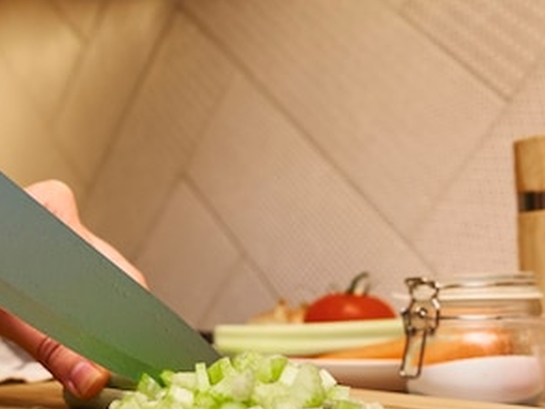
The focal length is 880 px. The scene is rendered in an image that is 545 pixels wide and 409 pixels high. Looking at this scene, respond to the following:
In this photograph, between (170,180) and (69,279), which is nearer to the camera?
(69,279)

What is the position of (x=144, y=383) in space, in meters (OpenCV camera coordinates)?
(-0.10, 0.14, 0.66)

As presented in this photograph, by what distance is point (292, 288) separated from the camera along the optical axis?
160 cm

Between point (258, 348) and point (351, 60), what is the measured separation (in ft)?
2.12

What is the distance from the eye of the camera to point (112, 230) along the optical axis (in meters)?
2.12

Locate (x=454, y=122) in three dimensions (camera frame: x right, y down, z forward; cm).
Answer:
(27, -12, 134)

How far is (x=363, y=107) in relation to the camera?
1478mm

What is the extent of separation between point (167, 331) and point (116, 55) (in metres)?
1.48

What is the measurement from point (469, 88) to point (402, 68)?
14 centimetres

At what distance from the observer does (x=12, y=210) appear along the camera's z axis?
636 mm

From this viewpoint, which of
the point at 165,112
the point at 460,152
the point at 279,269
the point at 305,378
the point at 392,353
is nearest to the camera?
the point at 305,378

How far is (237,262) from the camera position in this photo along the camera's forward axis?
171 cm

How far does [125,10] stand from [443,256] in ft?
3.58

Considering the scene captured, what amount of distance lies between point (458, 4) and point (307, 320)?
1.70ft

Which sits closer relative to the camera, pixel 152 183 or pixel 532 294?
pixel 532 294

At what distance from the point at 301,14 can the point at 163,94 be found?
448mm

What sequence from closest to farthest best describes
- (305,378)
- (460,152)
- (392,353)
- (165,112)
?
(305,378)
(392,353)
(460,152)
(165,112)

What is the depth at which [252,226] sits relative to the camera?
5.52 ft

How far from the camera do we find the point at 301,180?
1.58m

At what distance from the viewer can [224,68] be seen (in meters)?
1.78

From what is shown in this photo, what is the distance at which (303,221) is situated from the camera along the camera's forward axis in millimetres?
1568

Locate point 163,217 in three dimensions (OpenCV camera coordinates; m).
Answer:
(-0.24, 0.03, 1.93)

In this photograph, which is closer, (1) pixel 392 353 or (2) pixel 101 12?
(1) pixel 392 353
